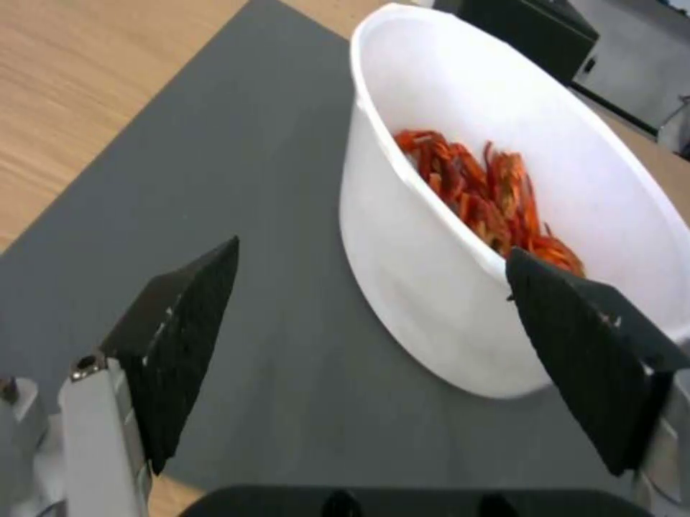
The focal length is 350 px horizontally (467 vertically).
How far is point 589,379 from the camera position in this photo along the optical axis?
8.9 centimetres

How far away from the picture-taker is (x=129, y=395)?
0.074m

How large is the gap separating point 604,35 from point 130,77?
3.242 metres

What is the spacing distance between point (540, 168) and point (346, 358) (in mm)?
214

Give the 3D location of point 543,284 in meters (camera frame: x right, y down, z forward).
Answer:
(0.061, 0.005, 0.105)

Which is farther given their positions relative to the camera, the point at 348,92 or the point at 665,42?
the point at 665,42

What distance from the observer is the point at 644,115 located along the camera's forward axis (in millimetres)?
2719

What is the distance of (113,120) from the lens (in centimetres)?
23.7

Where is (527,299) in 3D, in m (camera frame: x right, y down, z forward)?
(0.060, 0.009, 0.113)

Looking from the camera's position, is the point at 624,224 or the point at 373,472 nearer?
the point at 373,472

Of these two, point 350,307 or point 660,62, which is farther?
point 660,62

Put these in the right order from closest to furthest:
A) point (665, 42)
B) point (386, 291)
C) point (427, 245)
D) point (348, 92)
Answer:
point (427, 245) → point (386, 291) → point (348, 92) → point (665, 42)

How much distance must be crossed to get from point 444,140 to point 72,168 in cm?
27.3

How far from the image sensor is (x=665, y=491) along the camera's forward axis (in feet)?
0.231

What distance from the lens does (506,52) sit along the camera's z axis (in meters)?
0.283

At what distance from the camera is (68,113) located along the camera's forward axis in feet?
0.742

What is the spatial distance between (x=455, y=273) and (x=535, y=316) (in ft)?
0.191

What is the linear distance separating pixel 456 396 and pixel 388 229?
0.095 m

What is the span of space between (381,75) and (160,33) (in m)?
0.202

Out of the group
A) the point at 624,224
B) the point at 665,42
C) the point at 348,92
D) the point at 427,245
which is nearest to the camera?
the point at 427,245

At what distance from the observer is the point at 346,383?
200mm

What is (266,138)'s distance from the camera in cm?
28.1

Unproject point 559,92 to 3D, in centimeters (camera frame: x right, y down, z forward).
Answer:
(17.8, -10.5, 28.3)
